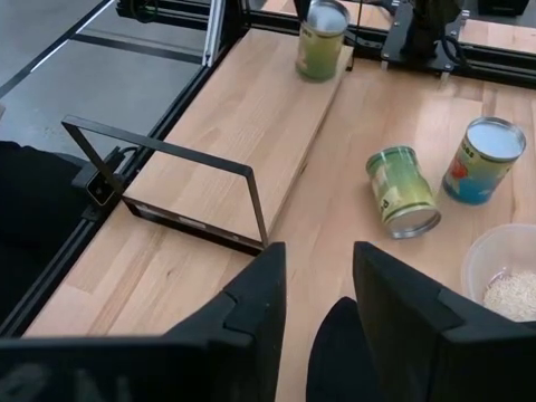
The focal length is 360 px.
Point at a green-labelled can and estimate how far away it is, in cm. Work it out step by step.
Pixel: (410, 213)
Endpoints: (384, 149), (418, 235)
Apparent size = √((418 - 384)² + (235 - 149)²) = 92 px
True size ≈ 11.6 cm
Distance from the camera = focal length × true size / apparent size = 360 × 11.6 / 92 = 45.4 cm
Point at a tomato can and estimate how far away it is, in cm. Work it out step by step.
Pixel: (493, 145)
Endpoints: (463, 203), (504, 121)
Apparent size = √((504 - 463)² + (203 - 121)²) = 92 px
True size ≈ 11.3 cm
Distance from the camera = focal length × true size / apparent size = 360 × 11.3 / 92 = 44.2 cm
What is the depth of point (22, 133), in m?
1.733
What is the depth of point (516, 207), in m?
0.483
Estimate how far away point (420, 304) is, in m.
0.068
